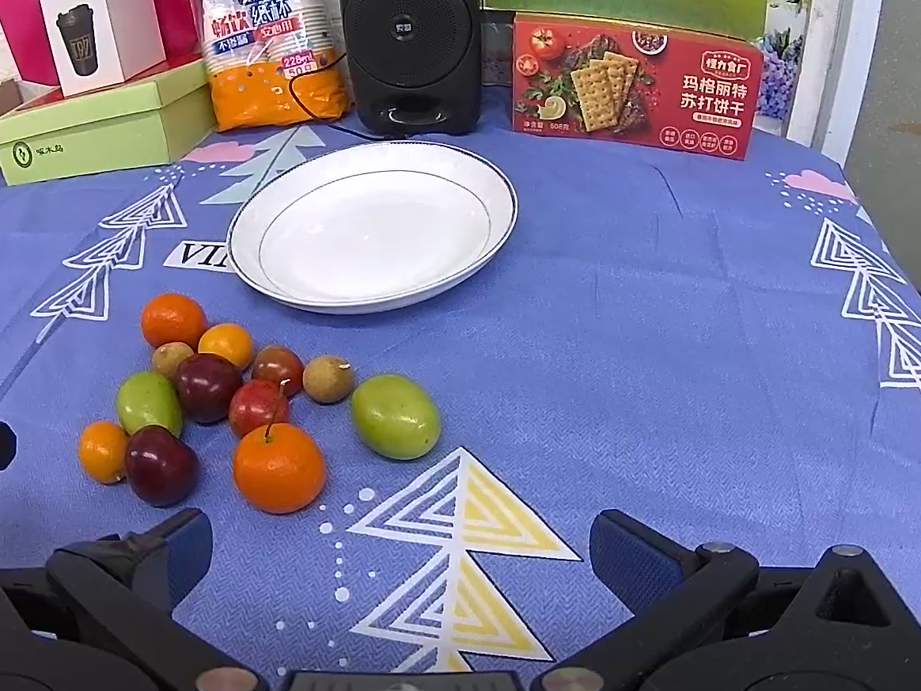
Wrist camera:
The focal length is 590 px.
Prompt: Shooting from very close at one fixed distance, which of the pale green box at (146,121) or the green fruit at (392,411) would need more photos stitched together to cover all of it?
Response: the pale green box

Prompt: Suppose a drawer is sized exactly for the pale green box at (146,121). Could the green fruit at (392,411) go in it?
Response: yes

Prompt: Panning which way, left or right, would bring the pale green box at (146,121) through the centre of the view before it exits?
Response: left

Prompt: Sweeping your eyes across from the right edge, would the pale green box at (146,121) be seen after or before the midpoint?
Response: after

